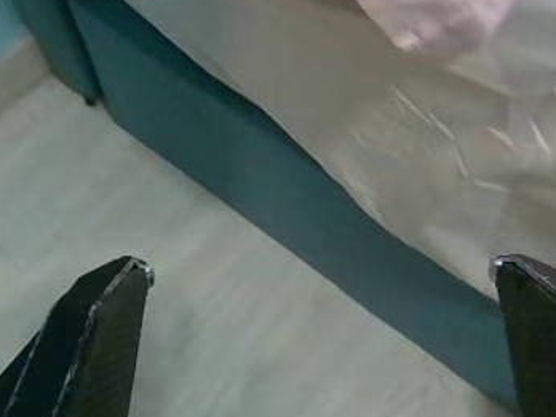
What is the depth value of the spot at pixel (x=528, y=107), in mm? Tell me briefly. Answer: The estimated depth of the spot at pixel (x=528, y=107) from the camera is 322 mm.
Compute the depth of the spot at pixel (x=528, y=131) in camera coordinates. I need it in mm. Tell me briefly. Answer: The spot at pixel (x=528, y=131) is at a depth of 329 mm.
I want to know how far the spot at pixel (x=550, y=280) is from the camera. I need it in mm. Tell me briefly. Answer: Along the camera's viewing axis, the spot at pixel (x=550, y=280) is 96 mm out.
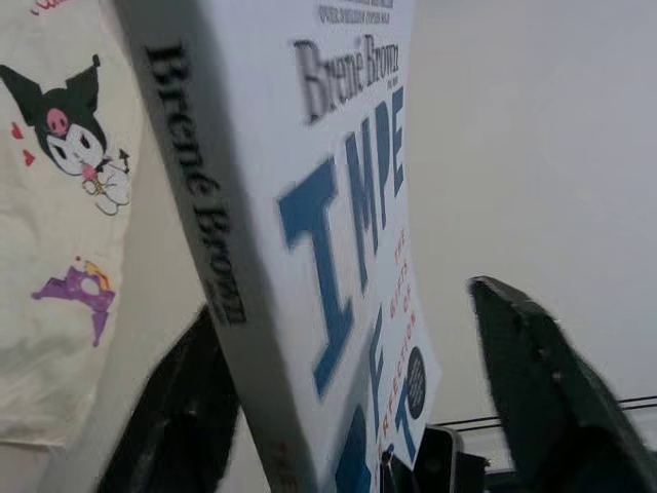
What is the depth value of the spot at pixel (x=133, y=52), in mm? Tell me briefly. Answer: The estimated depth of the spot at pixel (x=133, y=52) from the camera is 51 mm.
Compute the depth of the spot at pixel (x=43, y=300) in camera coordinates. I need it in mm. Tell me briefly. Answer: The spot at pixel (x=43, y=300) is at a depth of 532 mm.
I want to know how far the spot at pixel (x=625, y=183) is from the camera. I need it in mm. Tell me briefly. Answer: Along the camera's viewing axis, the spot at pixel (x=625, y=183) is 827 mm out.
